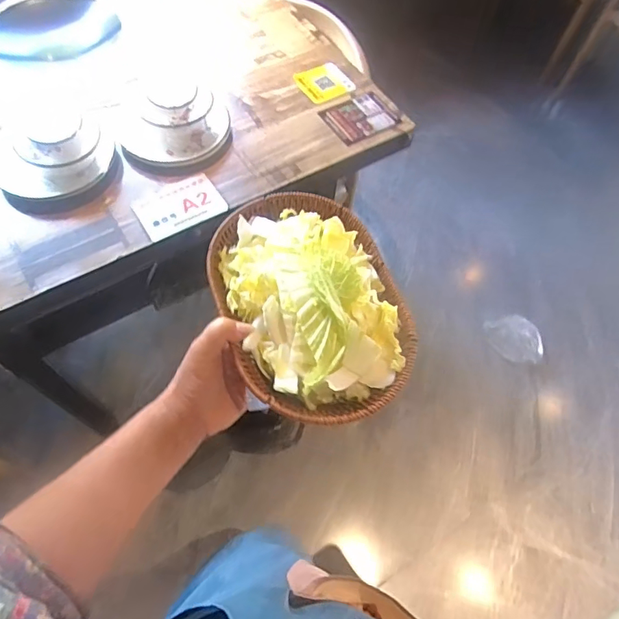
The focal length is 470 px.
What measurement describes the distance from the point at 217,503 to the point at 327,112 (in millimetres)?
973

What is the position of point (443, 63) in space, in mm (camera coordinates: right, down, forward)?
(607, -1116, 2130)

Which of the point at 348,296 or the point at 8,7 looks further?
the point at 8,7

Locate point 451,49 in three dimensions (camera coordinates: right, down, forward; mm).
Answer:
(633, -1157, 2092)

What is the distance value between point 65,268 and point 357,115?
0.522 m

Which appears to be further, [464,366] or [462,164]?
[462,164]

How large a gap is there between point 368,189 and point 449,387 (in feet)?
2.671

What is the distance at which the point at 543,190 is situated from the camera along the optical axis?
1.790 metres

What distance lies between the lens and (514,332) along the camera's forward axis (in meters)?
1.437

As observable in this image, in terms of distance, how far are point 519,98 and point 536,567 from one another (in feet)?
6.137

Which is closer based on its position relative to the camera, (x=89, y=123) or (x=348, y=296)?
(x=348, y=296)

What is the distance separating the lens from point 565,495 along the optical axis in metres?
1.265

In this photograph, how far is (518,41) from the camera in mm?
2011

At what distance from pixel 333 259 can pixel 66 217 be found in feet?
1.594

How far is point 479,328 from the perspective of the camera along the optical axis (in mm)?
1520

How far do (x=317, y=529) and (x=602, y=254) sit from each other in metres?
1.263

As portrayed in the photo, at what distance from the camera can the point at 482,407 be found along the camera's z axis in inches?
52.69

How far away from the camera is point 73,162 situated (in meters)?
0.678

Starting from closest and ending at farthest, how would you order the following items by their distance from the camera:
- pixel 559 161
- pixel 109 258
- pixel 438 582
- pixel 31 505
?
pixel 31 505
pixel 109 258
pixel 438 582
pixel 559 161

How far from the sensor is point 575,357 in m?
1.459

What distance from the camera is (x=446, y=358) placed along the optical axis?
1.369 metres

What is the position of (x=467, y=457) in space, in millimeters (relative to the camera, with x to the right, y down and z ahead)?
(433, 404, 1289)

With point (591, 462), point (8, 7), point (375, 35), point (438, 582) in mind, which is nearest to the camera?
point (8, 7)
